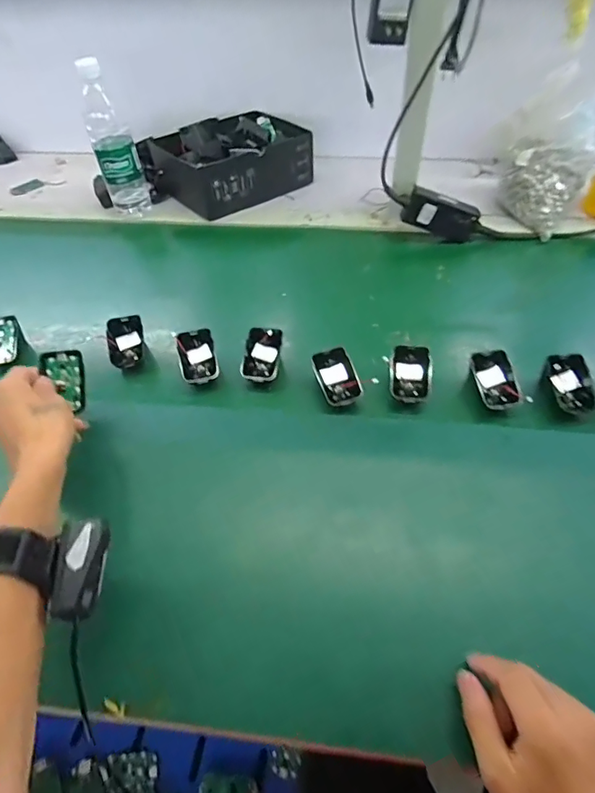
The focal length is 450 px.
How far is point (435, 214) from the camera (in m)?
0.700
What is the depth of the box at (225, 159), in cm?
84.3
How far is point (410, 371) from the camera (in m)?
0.515
